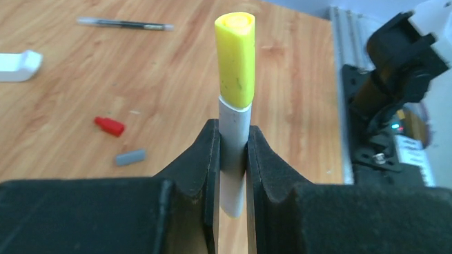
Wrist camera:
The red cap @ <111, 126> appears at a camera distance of 330 millimetres.
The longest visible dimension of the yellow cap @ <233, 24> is 31 millimetres.
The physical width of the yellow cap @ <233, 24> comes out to 11 millimetres.
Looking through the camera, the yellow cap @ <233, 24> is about 86 millimetres away.
